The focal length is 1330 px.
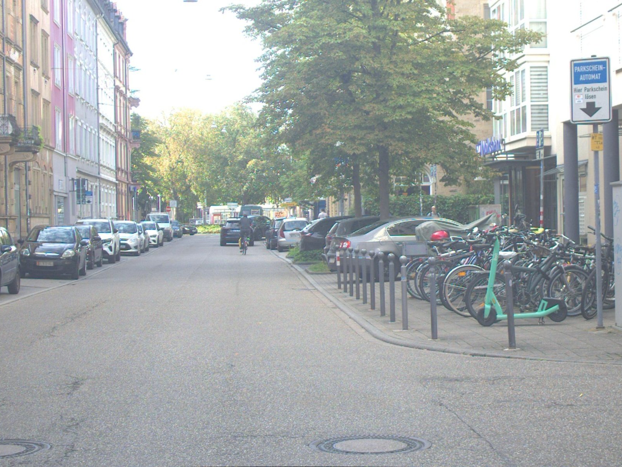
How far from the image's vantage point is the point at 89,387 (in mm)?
11944

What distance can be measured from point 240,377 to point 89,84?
2693 inches

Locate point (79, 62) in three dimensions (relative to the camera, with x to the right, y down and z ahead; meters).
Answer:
(-12.78, -9.33, 73.19)

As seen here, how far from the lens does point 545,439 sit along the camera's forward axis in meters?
8.71

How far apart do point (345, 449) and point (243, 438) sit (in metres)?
0.73

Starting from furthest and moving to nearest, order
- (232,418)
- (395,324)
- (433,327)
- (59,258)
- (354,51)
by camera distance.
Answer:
1. (59,258)
2. (354,51)
3. (395,324)
4. (433,327)
5. (232,418)

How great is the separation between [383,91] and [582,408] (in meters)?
25.4

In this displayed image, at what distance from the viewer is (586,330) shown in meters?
15.8

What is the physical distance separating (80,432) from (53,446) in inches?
21.0

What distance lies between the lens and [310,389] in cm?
1145

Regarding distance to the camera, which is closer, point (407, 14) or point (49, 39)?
point (407, 14)

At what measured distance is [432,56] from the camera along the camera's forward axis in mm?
34824

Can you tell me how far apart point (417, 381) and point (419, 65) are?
23.1 m

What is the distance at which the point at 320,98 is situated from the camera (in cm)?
3412

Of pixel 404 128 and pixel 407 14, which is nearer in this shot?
pixel 404 128

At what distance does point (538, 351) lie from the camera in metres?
14.2

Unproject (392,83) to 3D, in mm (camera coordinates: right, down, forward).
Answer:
(2151, -3912, 35010)

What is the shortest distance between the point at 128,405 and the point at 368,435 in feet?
8.26

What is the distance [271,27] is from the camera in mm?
37640

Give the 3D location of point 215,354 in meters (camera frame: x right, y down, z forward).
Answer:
(-1.05, 1.32, 14.66)

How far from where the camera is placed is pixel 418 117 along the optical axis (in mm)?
35258

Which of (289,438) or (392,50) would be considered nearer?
(289,438)

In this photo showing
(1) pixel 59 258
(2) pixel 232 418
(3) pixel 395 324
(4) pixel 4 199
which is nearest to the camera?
(2) pixel 232 418
